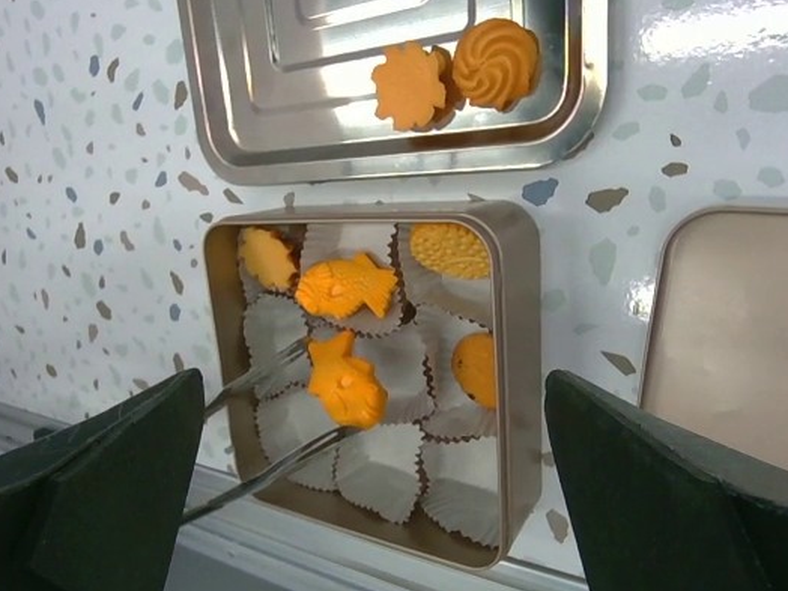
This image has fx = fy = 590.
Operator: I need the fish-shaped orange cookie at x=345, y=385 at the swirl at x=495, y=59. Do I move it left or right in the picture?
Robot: Right
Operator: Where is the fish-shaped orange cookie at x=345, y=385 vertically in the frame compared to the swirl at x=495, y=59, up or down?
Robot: Down
